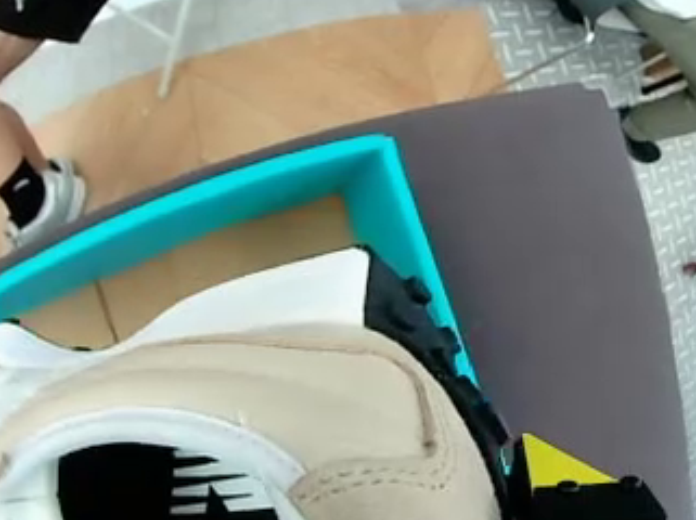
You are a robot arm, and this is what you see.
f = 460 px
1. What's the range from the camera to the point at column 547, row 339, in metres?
0.401 metres.
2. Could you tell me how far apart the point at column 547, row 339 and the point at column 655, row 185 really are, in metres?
1.359 metres.
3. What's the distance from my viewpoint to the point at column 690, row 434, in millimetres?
1370 millimetres.
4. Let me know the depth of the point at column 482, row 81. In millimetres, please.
1230 millimetres.
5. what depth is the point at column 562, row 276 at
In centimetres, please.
40.6 centimetres.
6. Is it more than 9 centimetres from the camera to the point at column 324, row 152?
Yes.
